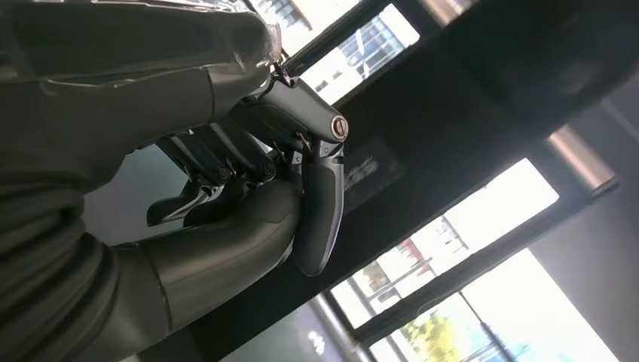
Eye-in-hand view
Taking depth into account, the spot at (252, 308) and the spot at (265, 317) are 1.7 cm apart.
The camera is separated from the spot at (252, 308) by 35.2 cm.
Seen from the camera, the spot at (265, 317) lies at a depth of 34.9 cm.
